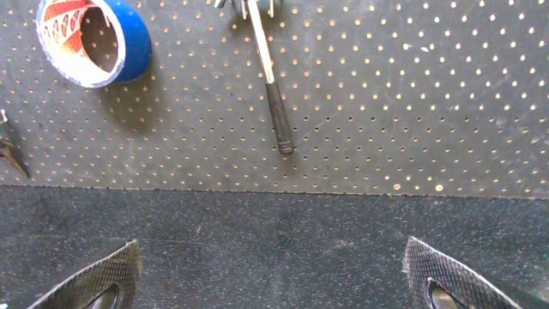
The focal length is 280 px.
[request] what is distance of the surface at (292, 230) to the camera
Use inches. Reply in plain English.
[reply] The depth of the surface at (292, 230) is 12.6 in.
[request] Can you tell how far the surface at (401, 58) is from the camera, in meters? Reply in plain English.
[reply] The estimated depth of the surface at (401, 58) from the camera is 0.295 m.
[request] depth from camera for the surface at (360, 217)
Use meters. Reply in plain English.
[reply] The surface at (360, 217) has a depth from the camera of 0.331 m.
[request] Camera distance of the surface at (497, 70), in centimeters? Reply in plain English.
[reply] From the lens, the surface at (497, 70) is about 29.1 cm away.
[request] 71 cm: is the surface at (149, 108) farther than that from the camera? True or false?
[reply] False.
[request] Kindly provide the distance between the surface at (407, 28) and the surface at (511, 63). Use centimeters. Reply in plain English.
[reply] The segment joining the surface at (407, 28) and the surface at (511, 63) has a length of 11.5 cm.
